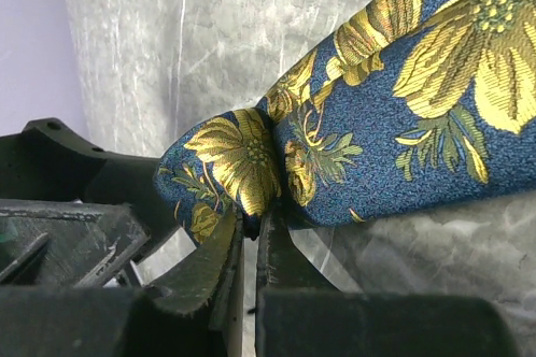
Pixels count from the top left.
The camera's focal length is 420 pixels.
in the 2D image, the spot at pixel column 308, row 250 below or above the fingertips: below
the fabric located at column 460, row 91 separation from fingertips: 89 millimetres
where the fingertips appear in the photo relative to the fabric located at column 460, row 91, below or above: below
